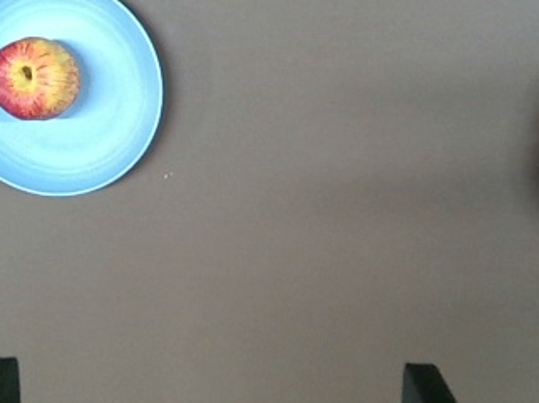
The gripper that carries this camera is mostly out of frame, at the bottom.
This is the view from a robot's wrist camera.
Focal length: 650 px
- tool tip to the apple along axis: 385 mm
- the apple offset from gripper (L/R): Left by 173 mm
